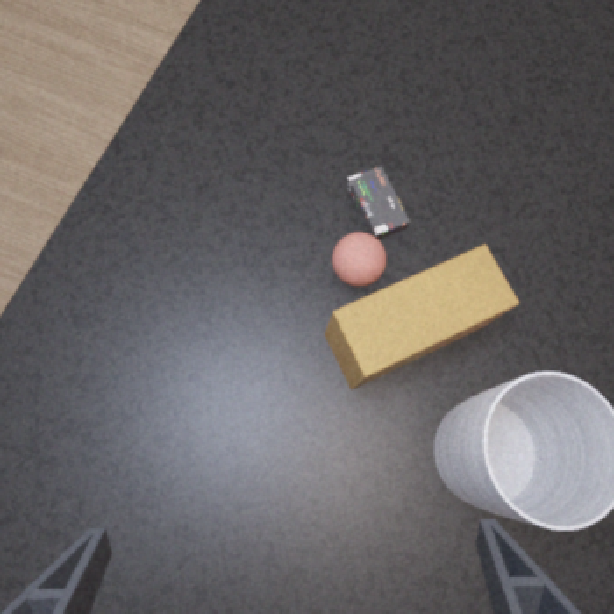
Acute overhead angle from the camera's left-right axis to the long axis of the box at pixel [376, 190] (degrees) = 67
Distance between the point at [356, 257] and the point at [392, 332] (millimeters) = 74
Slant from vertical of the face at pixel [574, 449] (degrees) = 1
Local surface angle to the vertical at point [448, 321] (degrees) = 90
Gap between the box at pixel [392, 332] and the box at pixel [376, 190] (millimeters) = 55
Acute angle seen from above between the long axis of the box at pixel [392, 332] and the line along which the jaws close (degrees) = 25
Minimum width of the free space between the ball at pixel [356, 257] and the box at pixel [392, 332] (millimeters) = 19
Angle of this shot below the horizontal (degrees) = 74
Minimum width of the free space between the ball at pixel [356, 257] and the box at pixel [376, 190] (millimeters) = 9
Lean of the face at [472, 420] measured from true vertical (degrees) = 1
